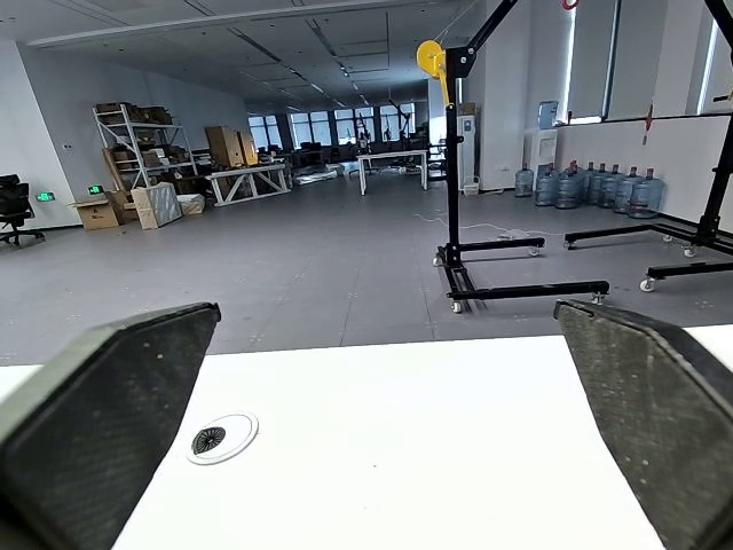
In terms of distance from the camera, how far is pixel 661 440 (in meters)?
0.061

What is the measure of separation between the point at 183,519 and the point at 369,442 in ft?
0.460

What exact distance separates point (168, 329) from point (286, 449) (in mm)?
249

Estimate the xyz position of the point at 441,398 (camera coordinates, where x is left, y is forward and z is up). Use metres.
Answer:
(-0.059, 0.328, -0.100)

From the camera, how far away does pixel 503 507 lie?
230 millimetres

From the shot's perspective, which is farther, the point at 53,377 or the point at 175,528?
the point at 175,528

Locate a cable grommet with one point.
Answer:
(220, 438)

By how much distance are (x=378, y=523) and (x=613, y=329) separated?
21.6 centimetres

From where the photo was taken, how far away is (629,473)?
0.224 ft

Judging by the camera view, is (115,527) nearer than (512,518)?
Yes

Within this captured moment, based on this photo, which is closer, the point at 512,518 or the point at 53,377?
the point at 53,377

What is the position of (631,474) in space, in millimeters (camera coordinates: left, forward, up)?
(-49, 68, -36)

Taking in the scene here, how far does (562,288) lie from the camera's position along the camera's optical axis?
2047mm

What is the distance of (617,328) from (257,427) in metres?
0.315

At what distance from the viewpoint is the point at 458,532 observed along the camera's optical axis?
0.218 metres

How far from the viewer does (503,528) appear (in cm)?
21.7

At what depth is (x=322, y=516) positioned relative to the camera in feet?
0.772

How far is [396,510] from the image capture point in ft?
0.767
